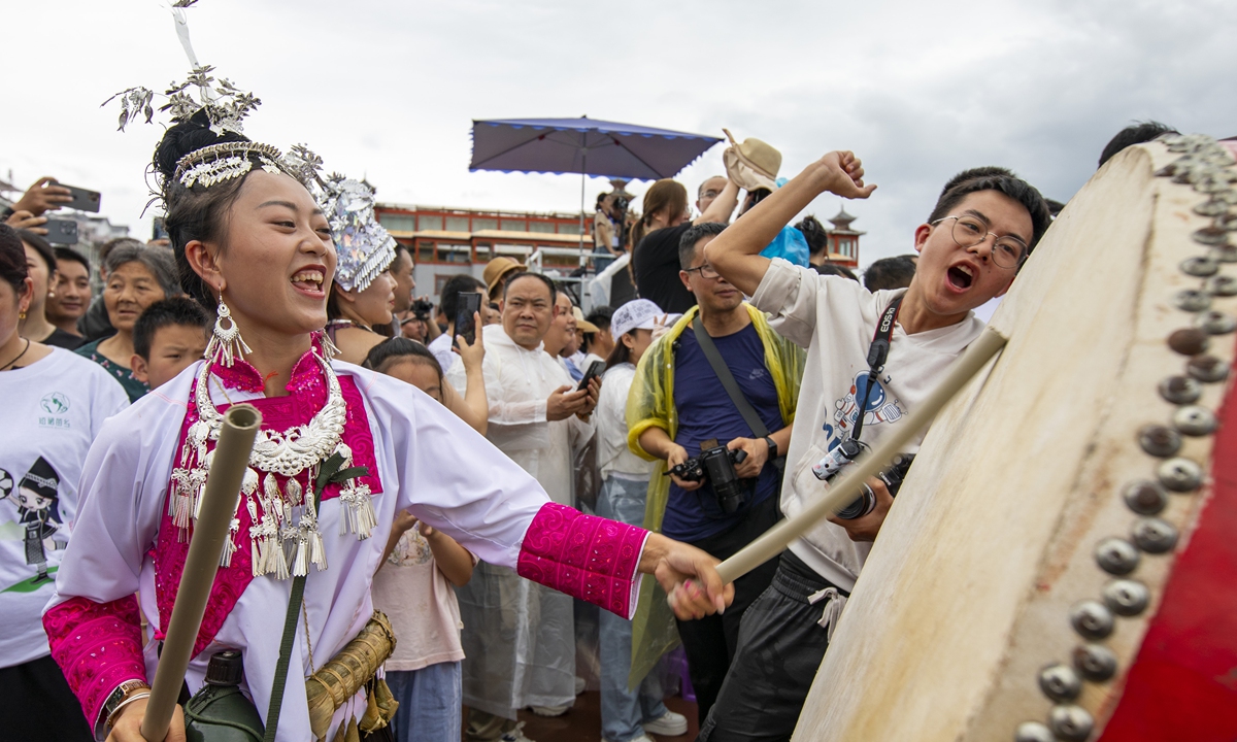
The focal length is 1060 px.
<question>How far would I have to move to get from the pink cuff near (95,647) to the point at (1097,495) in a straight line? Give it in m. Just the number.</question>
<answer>1.10</answer>
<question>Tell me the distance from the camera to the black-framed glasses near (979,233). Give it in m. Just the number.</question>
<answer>1.52</answer>
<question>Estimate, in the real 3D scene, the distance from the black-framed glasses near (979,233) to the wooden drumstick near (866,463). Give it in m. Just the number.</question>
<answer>0.65</answer>
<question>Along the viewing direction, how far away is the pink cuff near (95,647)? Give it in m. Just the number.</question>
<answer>1.25</answer>
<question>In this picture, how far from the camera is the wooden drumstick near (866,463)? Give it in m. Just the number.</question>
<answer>1.00</answer>
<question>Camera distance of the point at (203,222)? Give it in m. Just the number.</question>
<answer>1.36</answer>
